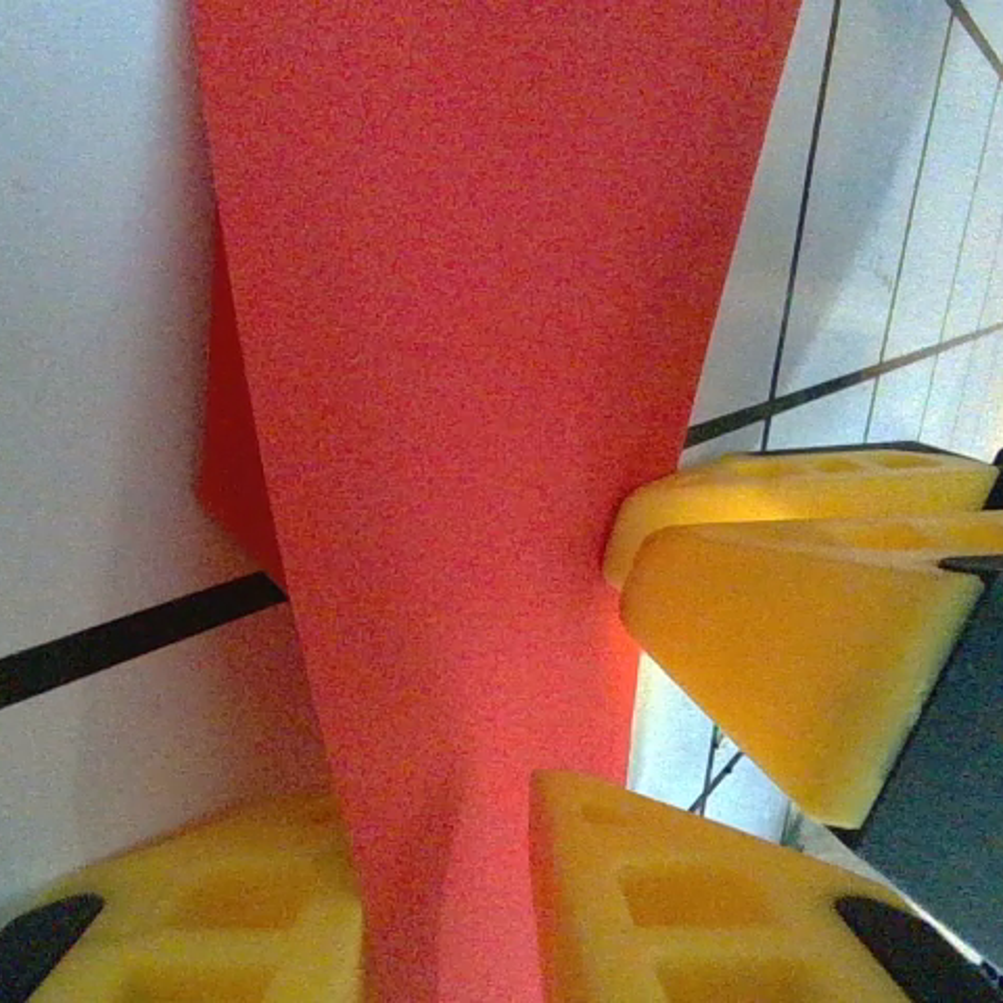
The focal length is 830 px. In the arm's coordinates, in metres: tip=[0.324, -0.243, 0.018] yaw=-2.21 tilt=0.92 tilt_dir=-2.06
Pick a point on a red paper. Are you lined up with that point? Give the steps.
Red paper: pixel (483, 199)
Where the gripper would land if lowered vertically: (430, 791)
Offset right in the picture ≈ 0.014 m
Offset up in the picture ≈ 0.065 m
Picture right, in the arm's axes = (cos(yaw), sin(yaw)) = (cos(-2.21), sin(-2.21)) = (-0.597, -0.803)
Picture up, in the arm's axes = (-sin(yaw), cos(yaw)) = (0.803, -0.597)
Move = offset right × picture right + offset up × picture up = 0.014 × (-0.597, -0.803) + 0.065 × (0.803, -0.597) = (0.044, -0.050) m
Target = tip + move = (0.324, -0.243) + (0.044, -0.050) = (0.368, -0.293) m
Length of the move = √(0.044² + (-0.050)²) = 0.067 m
Lined up (within 0.02 m)? 0.067 ≥ 0.02, so no
